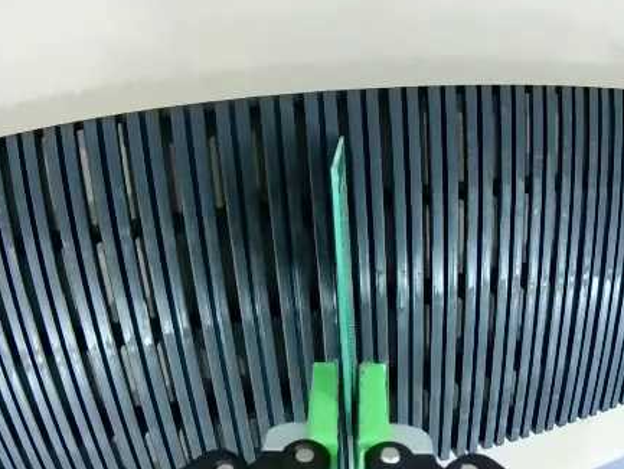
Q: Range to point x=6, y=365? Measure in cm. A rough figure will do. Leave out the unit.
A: 19
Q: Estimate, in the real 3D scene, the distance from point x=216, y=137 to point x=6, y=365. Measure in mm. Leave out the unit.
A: 131
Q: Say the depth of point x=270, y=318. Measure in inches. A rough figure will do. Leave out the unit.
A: 8
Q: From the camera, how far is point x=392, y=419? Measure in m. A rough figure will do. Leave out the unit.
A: 0.23
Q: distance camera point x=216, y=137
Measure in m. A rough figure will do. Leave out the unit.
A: 0.18
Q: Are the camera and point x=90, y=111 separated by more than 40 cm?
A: No.
